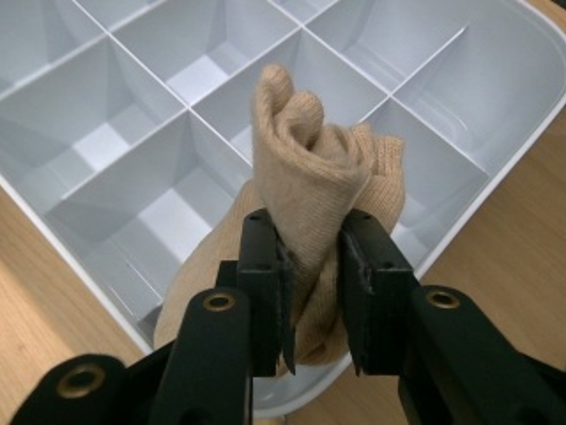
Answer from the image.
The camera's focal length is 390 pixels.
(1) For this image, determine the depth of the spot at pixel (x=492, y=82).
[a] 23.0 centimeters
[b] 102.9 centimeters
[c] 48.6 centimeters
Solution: a
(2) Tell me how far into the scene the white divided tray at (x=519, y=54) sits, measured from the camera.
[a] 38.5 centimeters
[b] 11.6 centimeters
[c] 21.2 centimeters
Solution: c
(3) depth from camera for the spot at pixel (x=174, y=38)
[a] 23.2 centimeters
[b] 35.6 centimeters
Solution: a
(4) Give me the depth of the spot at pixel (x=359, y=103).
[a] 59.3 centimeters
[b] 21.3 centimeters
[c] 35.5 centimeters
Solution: b
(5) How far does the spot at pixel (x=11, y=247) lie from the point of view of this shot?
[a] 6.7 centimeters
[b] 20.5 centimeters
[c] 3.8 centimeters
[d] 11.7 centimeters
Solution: b
